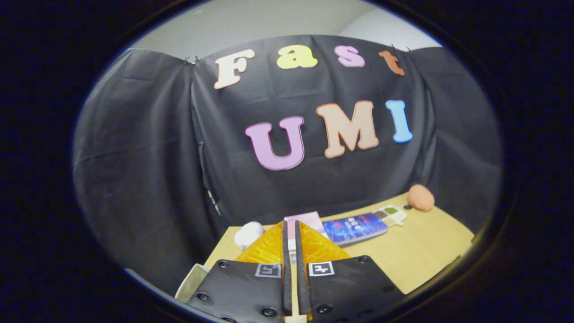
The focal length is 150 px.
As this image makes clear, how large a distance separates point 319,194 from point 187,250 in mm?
840

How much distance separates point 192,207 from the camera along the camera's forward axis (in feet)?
2.109

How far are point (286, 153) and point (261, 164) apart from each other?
6.22 inches

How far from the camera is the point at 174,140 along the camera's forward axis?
0.567 metres

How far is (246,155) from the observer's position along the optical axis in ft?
2.626

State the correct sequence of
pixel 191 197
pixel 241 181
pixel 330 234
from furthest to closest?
1. pixel 241 181
2. pixel 191 197
3. pixel 330 234

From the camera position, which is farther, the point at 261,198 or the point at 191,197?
the point at 261,198

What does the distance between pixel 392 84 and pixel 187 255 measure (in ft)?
5.603

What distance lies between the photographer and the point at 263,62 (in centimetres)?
66.3

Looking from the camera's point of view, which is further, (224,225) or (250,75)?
(224,225)

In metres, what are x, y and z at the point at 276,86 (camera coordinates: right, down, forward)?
(-0.086, -0.515, 0.697)

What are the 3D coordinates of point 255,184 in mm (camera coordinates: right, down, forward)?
(-211, 115, 834)

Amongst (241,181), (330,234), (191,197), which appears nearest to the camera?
(330,234)

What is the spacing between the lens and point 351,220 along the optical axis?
0.593 metres

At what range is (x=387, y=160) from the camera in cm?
78.6

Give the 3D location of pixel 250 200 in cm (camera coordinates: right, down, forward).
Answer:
(-24.9, 23.2, 85.8)

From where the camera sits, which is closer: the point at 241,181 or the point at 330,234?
the point at 330,234

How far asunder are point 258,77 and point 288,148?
52.0 cm

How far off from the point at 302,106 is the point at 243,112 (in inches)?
12.79

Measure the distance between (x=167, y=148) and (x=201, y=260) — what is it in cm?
71.2

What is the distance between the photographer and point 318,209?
86.7 cm

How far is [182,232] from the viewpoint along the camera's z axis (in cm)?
51.1

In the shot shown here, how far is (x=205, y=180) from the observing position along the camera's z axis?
77.9cm
